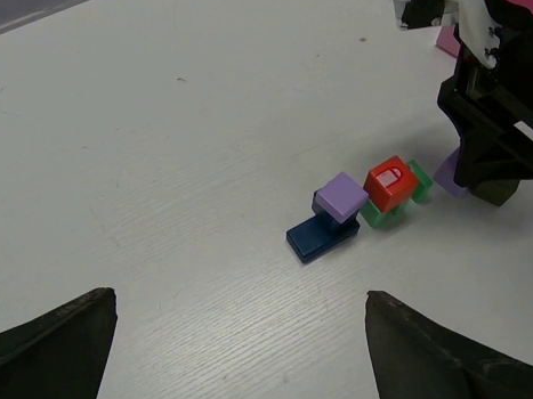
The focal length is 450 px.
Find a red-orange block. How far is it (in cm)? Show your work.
Position in the image: (390, 185)
Opposite edges: (370, 197), (410, 170)
Apparent size = √((410 - 370)² + (197 - 170)²) = 48 px
True size ≈ 3.8 cm
Depth = focal length · true size / apparent size = 450 · 3.8 / 48 = 35.6 cm
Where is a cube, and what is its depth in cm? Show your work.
Position in the image: (309, 239)
Opposite edges: (314, 217), (332, 248)
Apparent size = √((332 - 314)² + (248 - 217)²) = 36 px
True size ≈ 3.2 cm
Depth = focal length · true size / apparent size = 450 · 3.2 / 36 = 40.0 cm
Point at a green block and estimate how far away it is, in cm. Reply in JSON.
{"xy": [426, 182], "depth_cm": 39.2}
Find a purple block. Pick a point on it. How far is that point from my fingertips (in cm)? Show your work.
Where the fingertips would meet: pixel (237, 299), depth ≈ 14.9 cm
Purple block: pixel (342, 196), depth ≈ 35.5 cm
Ahead = object depth - fingertip depth = 35.5 - 14.9 = 20.6 cm
Right of the fingertips ≈ 7.6 cm
Down from the fingertips ≈ -5.8 cm
Straight-line distance = √(ahead² + right² + down²) = √(20.6² + 7.6² + (-5.8)²) = 22.7 cm
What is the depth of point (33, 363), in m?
0.097
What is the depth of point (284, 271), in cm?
39.5
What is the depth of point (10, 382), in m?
0.088
